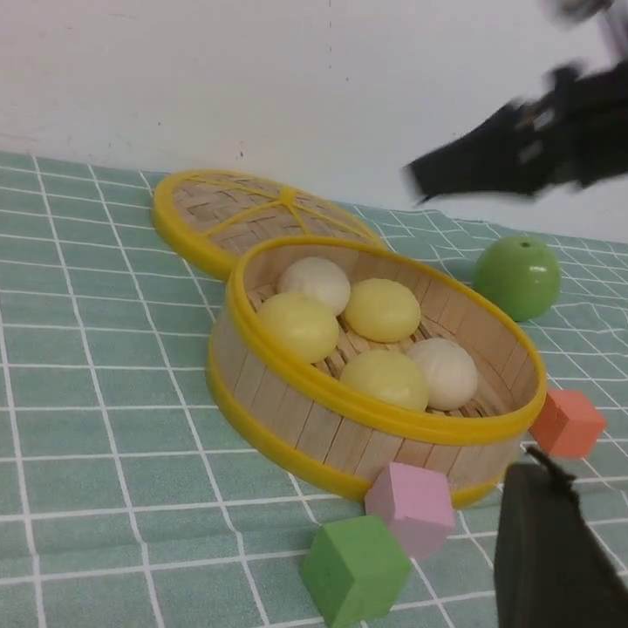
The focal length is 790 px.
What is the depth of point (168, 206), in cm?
67.1
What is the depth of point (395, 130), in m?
0.85
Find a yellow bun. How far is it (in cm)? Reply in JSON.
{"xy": [296, 317], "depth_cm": 49.0}
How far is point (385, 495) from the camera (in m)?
0.42
